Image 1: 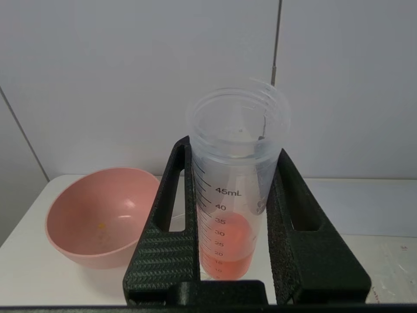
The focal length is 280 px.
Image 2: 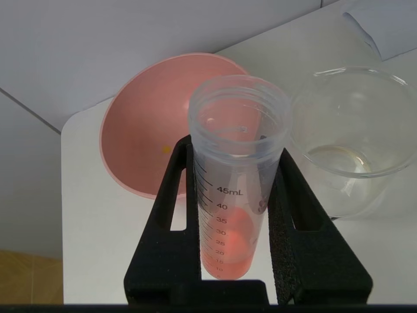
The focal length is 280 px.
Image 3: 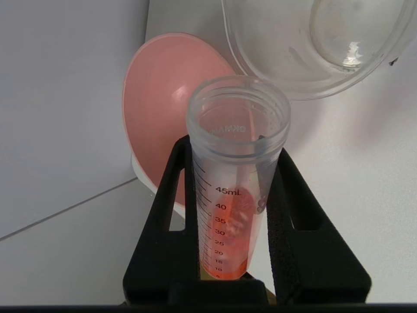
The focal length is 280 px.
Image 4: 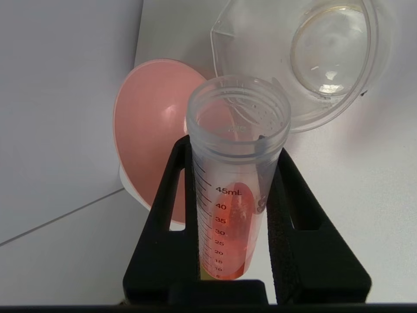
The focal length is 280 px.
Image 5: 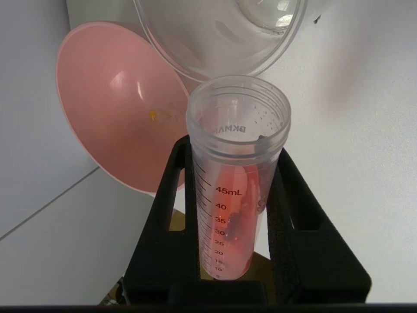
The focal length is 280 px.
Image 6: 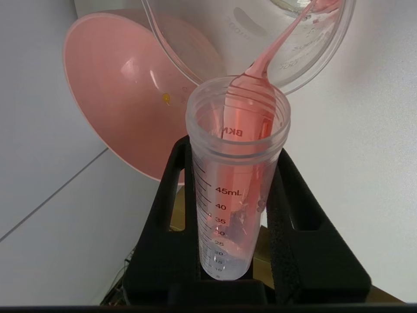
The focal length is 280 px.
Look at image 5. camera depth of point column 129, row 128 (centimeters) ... 29.8
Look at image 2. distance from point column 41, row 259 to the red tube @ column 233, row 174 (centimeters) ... 138.7
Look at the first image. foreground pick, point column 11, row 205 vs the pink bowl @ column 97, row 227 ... pink bowl @ column 97, row 227
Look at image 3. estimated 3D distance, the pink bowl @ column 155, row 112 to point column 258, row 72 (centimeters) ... 11.1
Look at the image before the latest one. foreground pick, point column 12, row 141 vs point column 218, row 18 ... point column 218, row 18
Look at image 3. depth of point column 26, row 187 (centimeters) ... 30.8
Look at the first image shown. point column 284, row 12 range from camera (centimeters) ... 33.1
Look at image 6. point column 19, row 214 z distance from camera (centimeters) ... 33.5
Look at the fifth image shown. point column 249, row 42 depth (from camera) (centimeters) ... 22.3
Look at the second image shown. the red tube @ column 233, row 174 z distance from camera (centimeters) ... 9.5
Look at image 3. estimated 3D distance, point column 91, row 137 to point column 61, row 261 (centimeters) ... 20.5
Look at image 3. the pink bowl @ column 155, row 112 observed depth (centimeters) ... 29.0
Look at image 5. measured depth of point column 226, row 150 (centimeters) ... 9.1
